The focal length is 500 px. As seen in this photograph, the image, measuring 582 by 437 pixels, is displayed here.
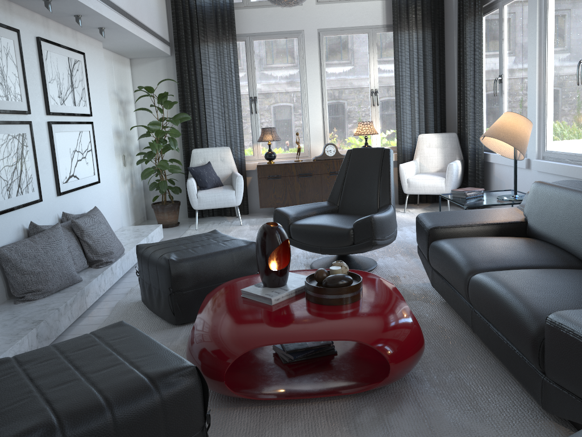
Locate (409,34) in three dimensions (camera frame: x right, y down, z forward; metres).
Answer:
(1.33, -1.84, 5.67)

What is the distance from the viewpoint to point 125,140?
547 cm

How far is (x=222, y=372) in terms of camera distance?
1.79 m

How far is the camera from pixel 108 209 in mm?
4554

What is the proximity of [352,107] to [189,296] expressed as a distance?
383 cm

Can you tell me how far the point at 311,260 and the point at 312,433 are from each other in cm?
216

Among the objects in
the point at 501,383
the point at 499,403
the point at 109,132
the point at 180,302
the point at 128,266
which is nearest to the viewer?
the point at 499,403

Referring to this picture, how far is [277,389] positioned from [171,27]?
485 centimetres

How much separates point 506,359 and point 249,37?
4.76 meters

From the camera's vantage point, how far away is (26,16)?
10.8 ft

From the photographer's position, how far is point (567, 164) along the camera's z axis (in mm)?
3716

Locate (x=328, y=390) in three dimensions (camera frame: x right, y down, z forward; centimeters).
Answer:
(14, 73, 191)

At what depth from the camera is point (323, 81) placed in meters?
5.87

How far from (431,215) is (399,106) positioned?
2.98 m

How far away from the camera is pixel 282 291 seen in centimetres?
214

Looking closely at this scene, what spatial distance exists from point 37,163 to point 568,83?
3832 mm

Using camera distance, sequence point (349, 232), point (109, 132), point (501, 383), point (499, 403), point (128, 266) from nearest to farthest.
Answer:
1. point (499, 403)
2. point (501, 383)
3. point (349, 232)
4. point (128, 266)
5. point (109, 132)

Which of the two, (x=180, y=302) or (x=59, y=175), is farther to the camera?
(x=59, y=175)

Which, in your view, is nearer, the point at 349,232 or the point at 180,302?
the point at 180,302

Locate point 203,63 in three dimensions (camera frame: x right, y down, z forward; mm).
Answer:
(-988, -1526, 5705)

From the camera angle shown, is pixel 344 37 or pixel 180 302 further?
pixel 344 37

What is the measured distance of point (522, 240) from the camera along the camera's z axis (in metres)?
2.65

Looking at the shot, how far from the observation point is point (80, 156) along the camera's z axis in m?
3.96
